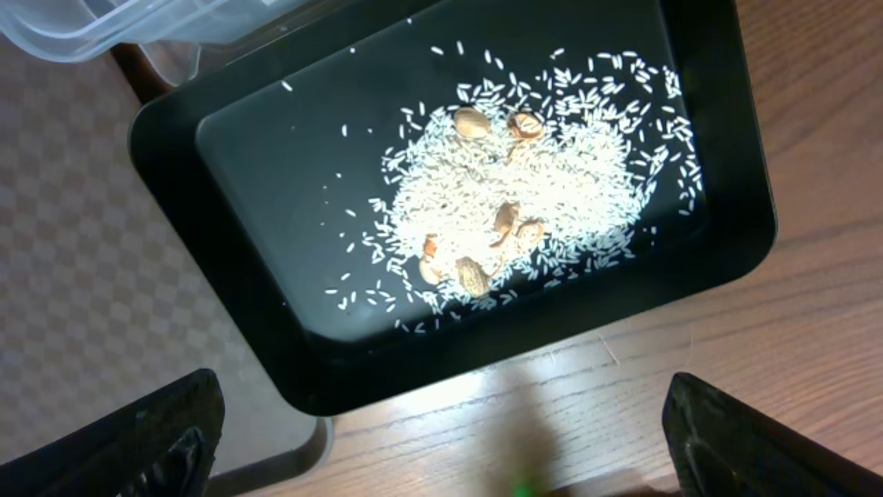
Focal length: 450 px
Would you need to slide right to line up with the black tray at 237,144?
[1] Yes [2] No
[2] No
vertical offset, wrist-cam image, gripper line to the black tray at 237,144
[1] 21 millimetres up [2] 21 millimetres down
[1] 21 millimetres up
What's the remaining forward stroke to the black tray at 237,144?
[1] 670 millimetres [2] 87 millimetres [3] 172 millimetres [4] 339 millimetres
[3] 172 millimetres
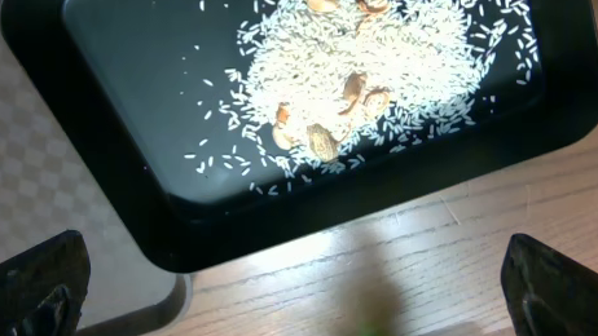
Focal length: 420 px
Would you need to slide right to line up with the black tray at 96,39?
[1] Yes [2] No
[2] No
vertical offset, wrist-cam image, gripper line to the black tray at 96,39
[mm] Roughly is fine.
10 millimetres up
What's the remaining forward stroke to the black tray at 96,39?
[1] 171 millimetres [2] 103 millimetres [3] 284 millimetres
[1] 171 millimetres
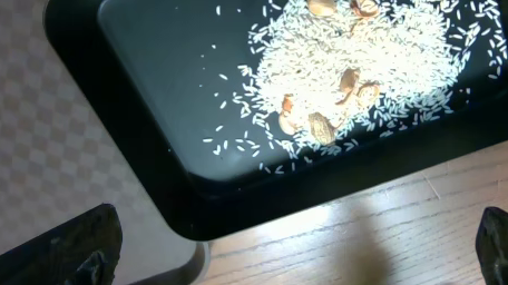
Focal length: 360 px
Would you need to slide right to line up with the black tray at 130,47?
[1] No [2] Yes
[1] No
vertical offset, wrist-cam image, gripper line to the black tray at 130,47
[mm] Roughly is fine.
4 millimetres up
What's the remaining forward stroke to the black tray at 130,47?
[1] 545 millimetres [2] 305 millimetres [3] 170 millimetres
[3] 170 millimetres
